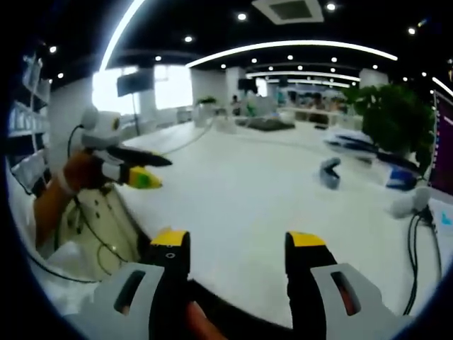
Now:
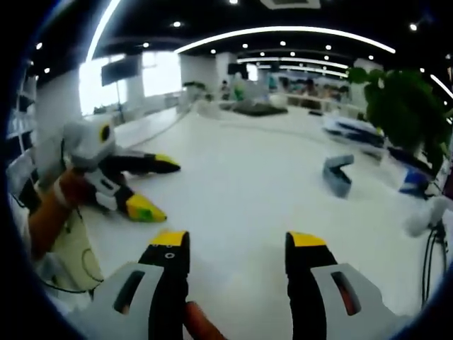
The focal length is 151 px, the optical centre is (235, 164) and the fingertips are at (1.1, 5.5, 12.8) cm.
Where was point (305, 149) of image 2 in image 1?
[307, 158]
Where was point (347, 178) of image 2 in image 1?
[337, 176]
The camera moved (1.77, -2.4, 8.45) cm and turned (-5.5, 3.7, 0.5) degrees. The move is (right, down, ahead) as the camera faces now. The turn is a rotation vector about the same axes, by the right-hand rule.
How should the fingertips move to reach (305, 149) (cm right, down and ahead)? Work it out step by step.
Same point in image 1: (307, 158)
Lens distortion: small
With the camera's turn undone = (307, 158) rotated by (5.5, -3.7, -0.5) degrees = (296, 143)
Shift in x = 296 - 305 = -9 px, too small to triangulate
Estimated depth: about 31.7 cm
Right of the camera: about 16.0 cm
Down from the camera: about -3.4 cm
Offset = (right, down, depth) - fingertips = (16.0, -3.4, 31.7) - (1.1, 5.5, 12.8) = (14.9, -8.9, 18.9) cm
If I closed now, would that point be between the fingertips? no
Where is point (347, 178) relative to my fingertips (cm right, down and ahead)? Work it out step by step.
Same point in image 1: (337, 176)
Lens distortion: too large to triangulate
Estimated depth: about 17.6 cm
Right of the camera: about 16.6 cm
Down from the camera: about 2.1 cm
Offset = (right, down, depth) - fingertips = (16.6, 2.1, 17.6) - (1.1, 5.5, 12.8) = (15.5, -3.4, 4.8) cm
If I closed now, would that point be between the fingertips? no
